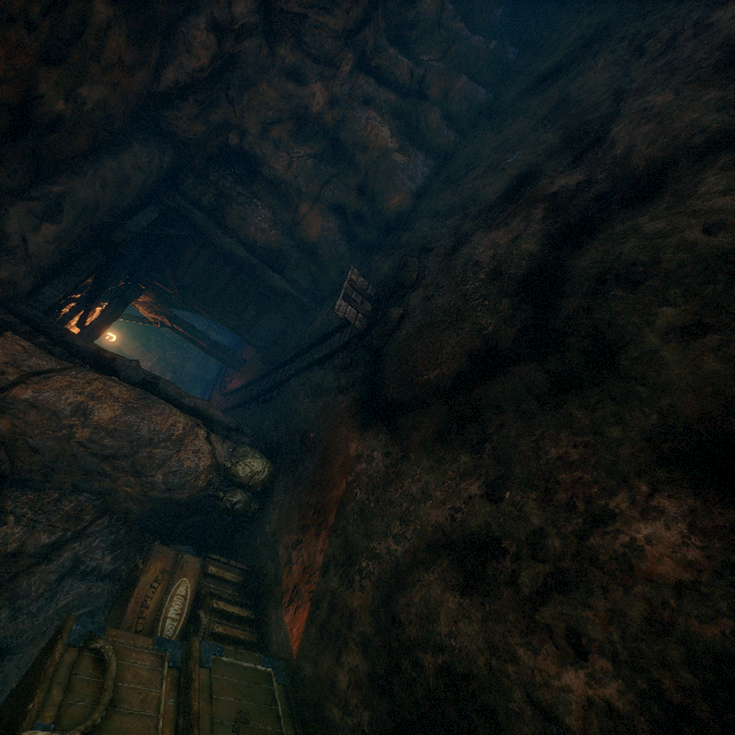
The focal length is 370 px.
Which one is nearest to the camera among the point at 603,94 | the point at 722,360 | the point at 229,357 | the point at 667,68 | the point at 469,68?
the point at 722,360

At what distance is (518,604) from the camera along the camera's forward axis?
81.7 inches

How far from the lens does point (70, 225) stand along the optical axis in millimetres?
6043

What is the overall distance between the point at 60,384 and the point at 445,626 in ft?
17.6

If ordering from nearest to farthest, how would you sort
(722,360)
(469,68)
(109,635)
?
(722,360) → (109,635) → (469,68)

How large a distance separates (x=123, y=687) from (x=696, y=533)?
3.45 metres

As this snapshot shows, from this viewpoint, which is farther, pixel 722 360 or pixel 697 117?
pixel 697 117

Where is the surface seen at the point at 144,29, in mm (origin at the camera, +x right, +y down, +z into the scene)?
(-3103, -4699, 5105)

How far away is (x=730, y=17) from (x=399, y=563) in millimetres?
6275

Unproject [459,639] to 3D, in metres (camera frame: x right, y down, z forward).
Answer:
(0.56, 1.64, 2.21)

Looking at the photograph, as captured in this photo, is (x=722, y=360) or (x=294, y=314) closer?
(x=722, y=360)

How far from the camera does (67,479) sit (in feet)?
16.4

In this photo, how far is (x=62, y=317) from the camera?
25.5ft

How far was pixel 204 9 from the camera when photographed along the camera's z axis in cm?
605

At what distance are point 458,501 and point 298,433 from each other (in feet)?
11.1

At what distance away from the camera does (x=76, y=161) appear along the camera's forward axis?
5.94m

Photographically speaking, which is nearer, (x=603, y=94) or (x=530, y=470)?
(x=530, y=470)

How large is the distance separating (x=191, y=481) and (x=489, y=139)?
8.16 m

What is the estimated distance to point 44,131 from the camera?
4.71m

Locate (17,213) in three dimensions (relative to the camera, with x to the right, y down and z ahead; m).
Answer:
(-5.07, -2.24, 5.33)

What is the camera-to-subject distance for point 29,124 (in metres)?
4.39

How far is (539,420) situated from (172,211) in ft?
29.7

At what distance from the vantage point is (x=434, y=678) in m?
2.23
